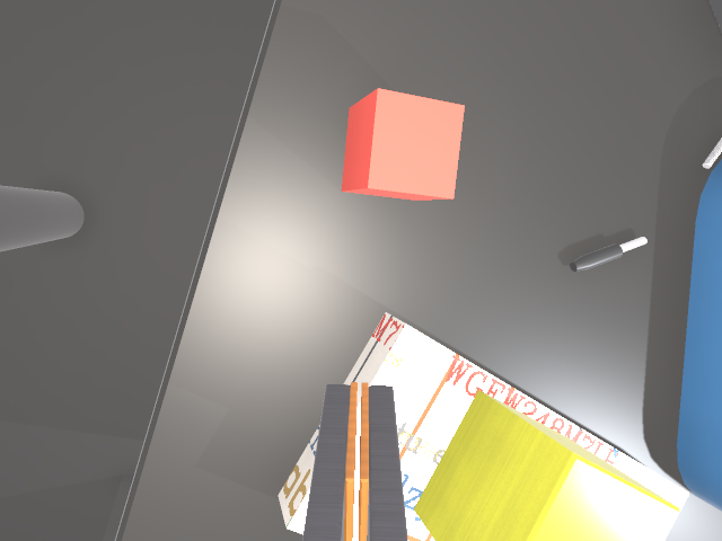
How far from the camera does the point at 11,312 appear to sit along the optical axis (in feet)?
2.975

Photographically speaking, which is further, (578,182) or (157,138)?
(157,138)

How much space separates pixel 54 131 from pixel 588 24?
3.192ft

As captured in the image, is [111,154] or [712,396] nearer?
[712,396]

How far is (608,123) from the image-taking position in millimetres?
225

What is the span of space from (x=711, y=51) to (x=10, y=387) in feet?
3.775

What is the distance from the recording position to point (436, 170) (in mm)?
164

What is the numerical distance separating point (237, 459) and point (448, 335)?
4.04 inches

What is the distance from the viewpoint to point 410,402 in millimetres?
184

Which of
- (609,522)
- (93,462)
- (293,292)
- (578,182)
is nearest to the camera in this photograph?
(609,522)

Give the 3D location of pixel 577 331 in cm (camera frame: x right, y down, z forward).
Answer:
(10.7, 3.1, 23.4)

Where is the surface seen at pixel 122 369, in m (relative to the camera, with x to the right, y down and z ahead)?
(-0.496, 0.205, 0.981)

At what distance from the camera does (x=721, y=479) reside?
24.5cm

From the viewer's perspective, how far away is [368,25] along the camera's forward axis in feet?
0.601

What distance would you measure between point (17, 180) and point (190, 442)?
93.7cm

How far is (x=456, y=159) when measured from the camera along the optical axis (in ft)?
0.546

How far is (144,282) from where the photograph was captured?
0.973 m
